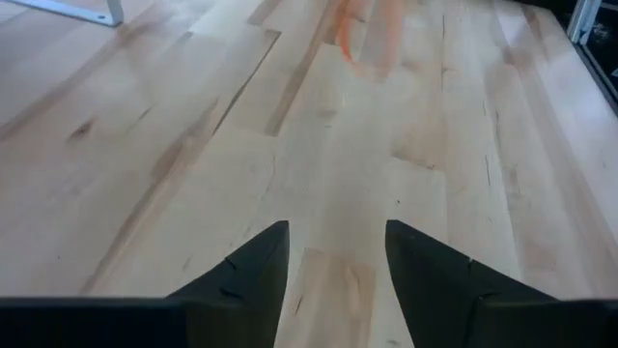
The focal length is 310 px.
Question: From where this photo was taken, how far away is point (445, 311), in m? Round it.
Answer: 0.07 m from the camera.

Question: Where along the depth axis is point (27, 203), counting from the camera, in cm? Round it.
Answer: I'd say 18 cm.

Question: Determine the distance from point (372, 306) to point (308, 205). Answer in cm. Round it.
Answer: They're about 7 cm apart.

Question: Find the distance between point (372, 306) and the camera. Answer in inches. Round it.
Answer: Its depth is about 7 in.

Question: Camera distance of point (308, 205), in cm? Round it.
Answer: 20 cm from the camera.

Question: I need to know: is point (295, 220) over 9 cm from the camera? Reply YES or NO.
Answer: YES

